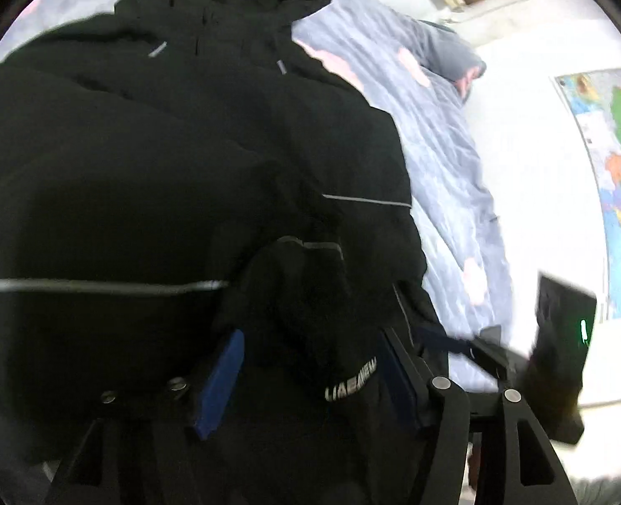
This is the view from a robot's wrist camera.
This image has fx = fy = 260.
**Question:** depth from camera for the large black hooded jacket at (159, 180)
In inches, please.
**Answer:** 5.4 inches

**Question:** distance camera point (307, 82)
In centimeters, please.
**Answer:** 23.3 centimeters

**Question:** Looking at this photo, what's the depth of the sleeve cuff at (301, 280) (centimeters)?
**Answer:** 19.1 centimeters

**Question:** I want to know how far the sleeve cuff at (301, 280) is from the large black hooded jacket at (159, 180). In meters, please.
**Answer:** 0.123 meters

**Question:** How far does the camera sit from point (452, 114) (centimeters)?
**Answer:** 58.8 centimeters

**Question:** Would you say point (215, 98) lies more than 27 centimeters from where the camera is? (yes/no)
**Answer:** no

